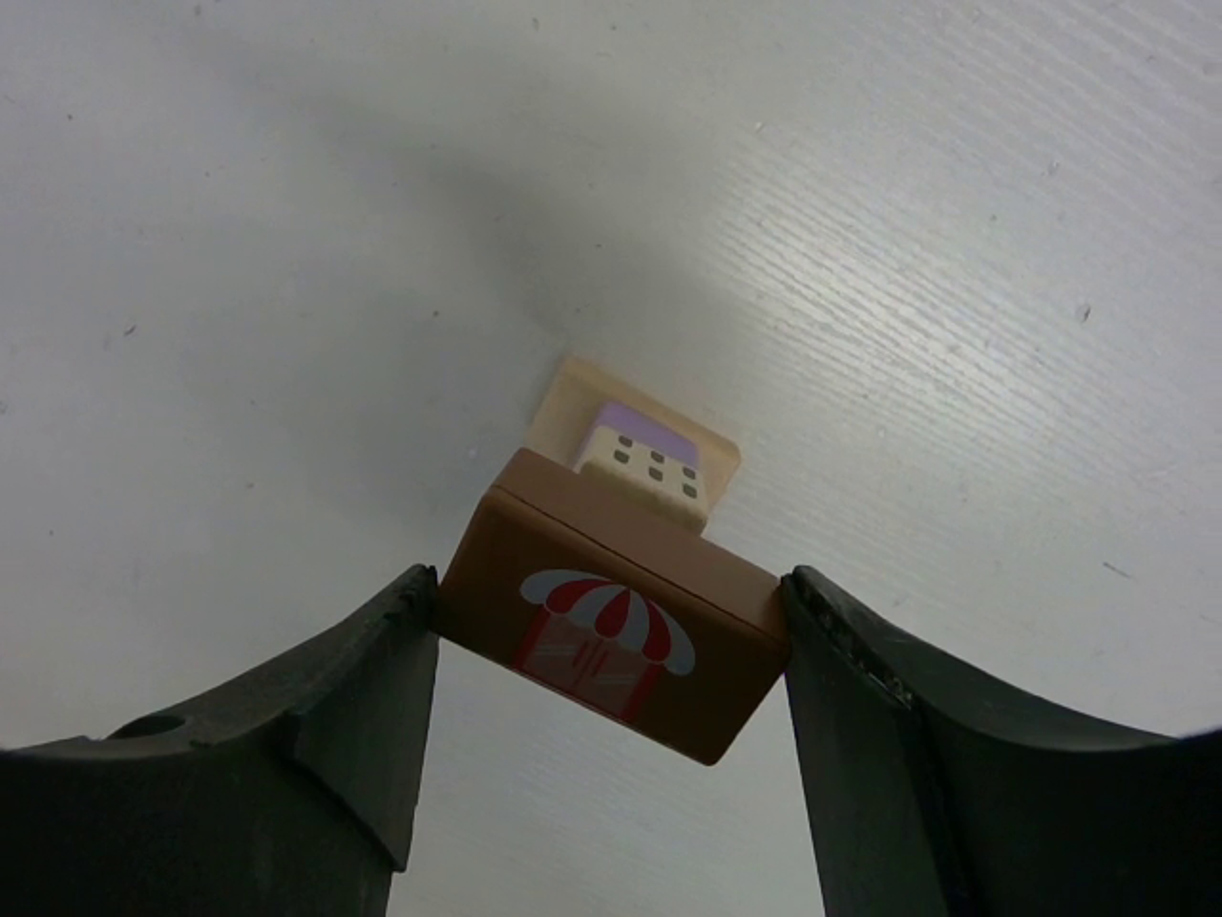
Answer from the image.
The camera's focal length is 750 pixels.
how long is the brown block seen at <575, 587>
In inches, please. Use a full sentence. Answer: Measured end to end, the brown block seen at <575, 587> is approximately 2.3 inches.
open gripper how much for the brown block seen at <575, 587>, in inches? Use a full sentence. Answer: The brown block seen at <575, 587> is roughly 1.5 inches across.
